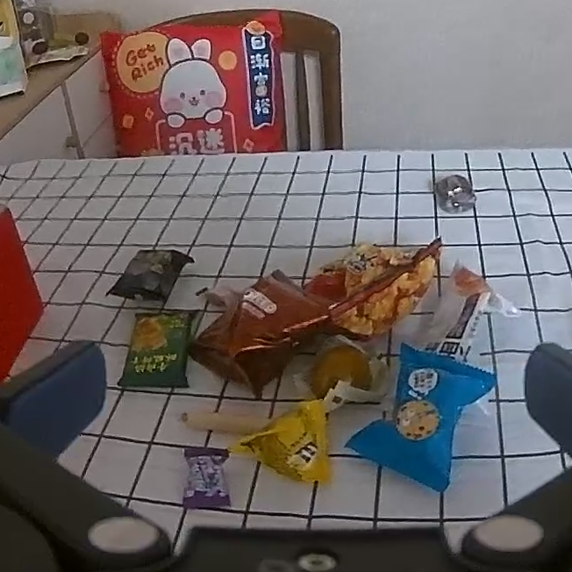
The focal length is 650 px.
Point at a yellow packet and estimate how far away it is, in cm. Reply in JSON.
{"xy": [291, 446], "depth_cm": 36.9}
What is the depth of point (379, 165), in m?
0.722
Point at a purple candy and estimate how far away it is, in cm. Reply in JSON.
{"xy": [203, 462], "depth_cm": 37.5}
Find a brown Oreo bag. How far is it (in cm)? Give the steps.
Pixel: (257, 332)
Opposite edges: (218, 375), (306, 293)
Size in pixels = √((306 - 218)² + (375 - 293)²) = 120 px
True size ≈ 8.6 cm
Distance = focal length × true size / size in pixels = 650 × 8.6 / 120 = 46.6 cm
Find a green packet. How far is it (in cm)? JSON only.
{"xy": [155, 363], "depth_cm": 45.6}
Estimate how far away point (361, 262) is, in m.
0.456
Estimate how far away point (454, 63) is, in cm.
133.0
